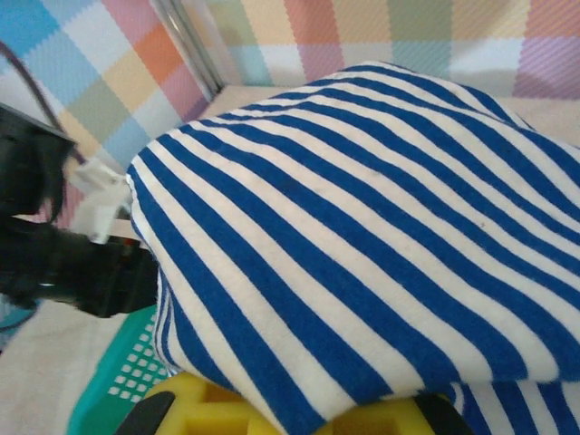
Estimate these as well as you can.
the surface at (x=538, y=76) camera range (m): 0.48
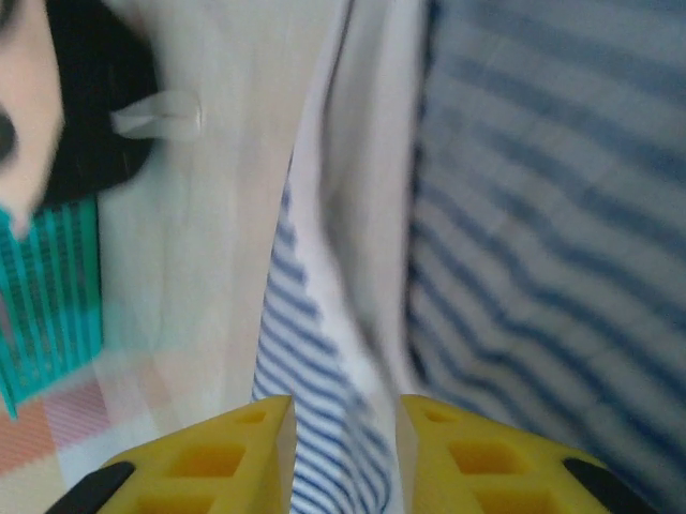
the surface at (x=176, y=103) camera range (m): 0.20
